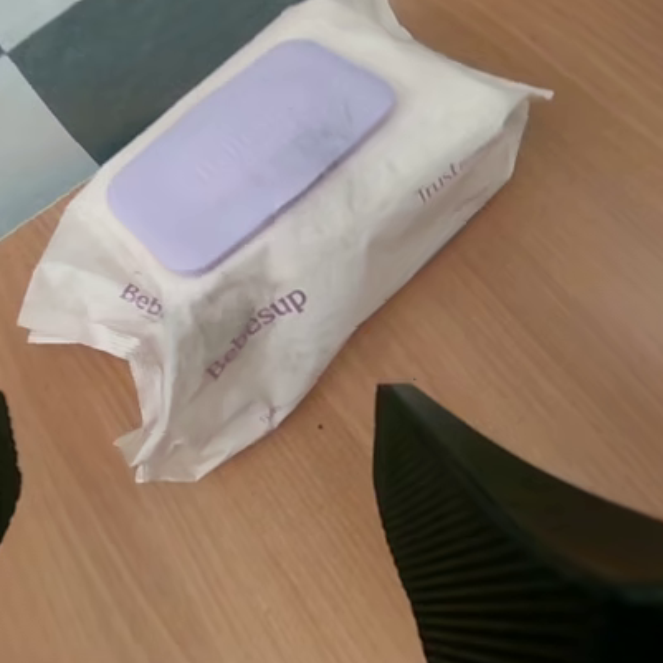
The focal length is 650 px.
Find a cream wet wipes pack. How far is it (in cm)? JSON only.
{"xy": [273, 318], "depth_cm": 24.4}
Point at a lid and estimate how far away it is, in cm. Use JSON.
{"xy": [252, 152], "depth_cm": 24.0}
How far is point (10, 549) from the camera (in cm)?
28.1
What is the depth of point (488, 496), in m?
0.072
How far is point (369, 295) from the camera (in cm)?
25.6
